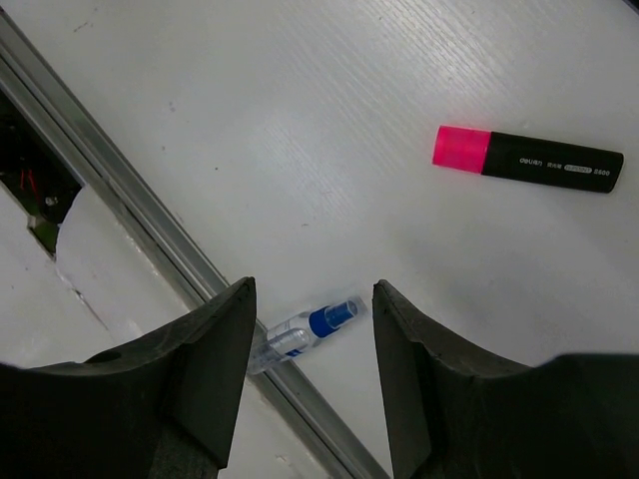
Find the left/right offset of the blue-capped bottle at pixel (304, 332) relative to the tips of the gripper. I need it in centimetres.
1.5 cm left
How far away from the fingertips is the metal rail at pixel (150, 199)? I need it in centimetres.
approximately 31.4 cm
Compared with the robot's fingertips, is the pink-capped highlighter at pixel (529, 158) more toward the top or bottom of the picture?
top
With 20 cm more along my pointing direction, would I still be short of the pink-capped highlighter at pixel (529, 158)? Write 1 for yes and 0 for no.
0
